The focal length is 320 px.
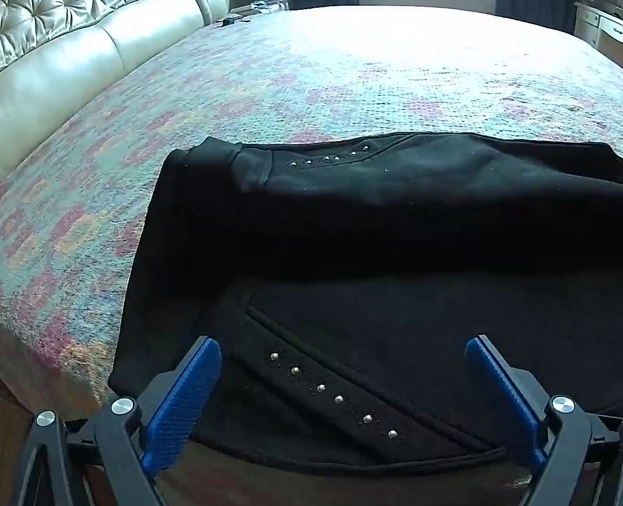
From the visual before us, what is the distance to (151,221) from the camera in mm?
227

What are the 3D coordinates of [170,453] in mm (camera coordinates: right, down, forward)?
(-40, 54, 68)

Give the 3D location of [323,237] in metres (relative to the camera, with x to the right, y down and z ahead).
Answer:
(0.008, -0.011, 0.222)

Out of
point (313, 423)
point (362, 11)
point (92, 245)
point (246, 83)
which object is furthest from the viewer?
point (362, 11)

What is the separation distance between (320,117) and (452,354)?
13.32 inches

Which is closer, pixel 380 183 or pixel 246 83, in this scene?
pixel 380 183

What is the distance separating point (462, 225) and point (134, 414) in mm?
211

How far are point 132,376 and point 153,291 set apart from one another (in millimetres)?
69

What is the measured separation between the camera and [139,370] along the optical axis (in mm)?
182

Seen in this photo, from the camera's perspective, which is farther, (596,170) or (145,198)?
(145,198)

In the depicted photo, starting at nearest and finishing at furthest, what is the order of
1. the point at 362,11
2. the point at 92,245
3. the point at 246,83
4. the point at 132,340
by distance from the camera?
the point at 132,340 → the point at 92,245 → the point at 246,83 → the point at 362,11

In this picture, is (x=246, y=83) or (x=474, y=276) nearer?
(x=474, y=276)

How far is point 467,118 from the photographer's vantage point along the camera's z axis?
0.361 metres

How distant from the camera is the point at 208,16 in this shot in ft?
3.967

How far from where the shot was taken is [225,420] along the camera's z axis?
0.561 ft

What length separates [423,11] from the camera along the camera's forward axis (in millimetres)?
998

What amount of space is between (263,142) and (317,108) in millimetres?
104

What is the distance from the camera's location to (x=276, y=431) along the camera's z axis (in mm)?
164

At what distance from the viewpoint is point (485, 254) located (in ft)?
0.673

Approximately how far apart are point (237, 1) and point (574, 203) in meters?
2.555

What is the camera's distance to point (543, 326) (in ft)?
0.546

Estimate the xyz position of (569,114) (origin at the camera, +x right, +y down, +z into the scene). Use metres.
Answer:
(0.428, -0.238, 0.364)

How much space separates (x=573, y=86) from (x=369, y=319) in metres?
0.719
